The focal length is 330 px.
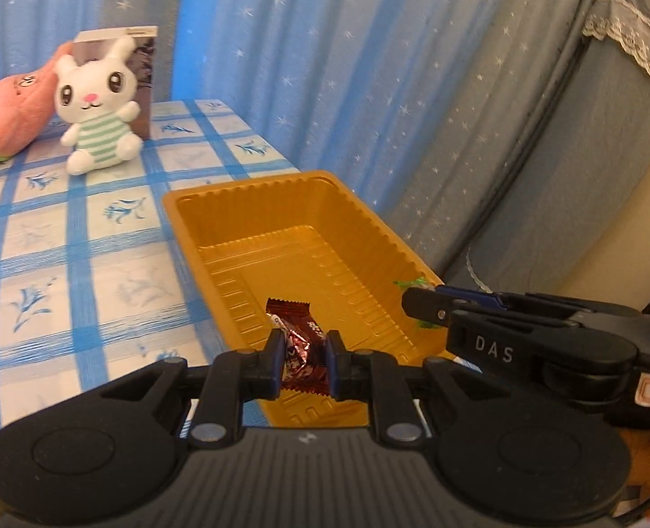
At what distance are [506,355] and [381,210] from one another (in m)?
1.081

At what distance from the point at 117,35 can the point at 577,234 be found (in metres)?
1.253

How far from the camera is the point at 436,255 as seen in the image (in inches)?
51.39

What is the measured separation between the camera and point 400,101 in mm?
841

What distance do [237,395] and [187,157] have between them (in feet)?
1.525

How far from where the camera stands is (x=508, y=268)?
1038 millimetres

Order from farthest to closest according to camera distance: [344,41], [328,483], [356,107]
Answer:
[356,107] → [344,41] → [328,483]

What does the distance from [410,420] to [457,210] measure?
3.998 feet

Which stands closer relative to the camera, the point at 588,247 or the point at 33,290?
the point at 33,290

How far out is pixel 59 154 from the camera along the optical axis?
38.0cm

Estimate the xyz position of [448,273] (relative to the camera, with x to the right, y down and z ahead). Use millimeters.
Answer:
(531, 42, 1374)

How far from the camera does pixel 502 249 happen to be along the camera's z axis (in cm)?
103.6

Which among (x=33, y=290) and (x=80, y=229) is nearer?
(x=33, y=290)

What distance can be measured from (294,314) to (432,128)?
38.57 inches

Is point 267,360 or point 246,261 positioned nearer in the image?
point 267,360

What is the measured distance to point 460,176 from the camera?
1079mm

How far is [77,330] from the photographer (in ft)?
0.764

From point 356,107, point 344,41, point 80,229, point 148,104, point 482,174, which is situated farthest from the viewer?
point 482,174

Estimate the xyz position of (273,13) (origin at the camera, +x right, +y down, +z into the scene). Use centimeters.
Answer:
(-9.9, -51.3, 53.9)

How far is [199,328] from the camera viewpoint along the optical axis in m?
0.281

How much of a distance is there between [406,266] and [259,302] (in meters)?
0.152

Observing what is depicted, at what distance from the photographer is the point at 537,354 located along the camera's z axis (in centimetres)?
9.9

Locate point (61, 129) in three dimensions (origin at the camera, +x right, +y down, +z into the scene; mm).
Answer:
(-475, -244, 431)
